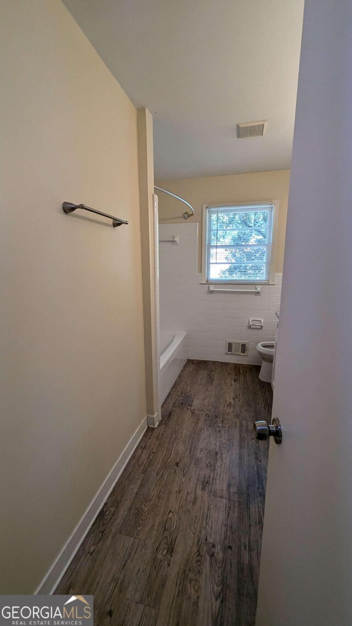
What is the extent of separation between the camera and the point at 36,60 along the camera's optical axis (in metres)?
0.84

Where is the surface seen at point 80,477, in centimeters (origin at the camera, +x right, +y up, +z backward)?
(-48, -83, -119)

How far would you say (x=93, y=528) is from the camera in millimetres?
1262

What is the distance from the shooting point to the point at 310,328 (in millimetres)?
488

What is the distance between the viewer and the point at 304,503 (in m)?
0.47

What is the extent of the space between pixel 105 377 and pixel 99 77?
1.59 meters

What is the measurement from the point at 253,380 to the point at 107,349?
6.82 ft

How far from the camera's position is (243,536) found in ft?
4.00

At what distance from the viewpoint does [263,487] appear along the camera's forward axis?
149cm

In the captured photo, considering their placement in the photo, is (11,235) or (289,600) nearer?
(289,600)

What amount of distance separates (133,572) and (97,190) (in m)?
1.84

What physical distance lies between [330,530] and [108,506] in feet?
4.69

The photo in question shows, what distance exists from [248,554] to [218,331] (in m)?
2.36

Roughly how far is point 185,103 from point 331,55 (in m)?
1.50

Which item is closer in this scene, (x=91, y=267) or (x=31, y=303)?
(x=31, y=303)

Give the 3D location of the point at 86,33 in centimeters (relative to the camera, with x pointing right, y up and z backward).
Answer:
(-41, 129, -109)

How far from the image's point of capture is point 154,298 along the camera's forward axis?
1.88 meters

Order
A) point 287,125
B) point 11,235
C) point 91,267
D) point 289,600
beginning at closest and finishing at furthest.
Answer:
1. point 289,600
2. point 11,235
3. point 91,267
4. point 287,125

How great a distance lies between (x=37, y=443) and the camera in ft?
3.01

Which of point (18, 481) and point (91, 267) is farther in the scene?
point (91, 267)

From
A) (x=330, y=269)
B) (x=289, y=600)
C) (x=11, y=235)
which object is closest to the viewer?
(x=330, y=269)

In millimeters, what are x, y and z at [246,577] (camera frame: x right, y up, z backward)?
(319, -1191, -1064)

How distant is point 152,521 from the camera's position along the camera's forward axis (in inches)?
51.1
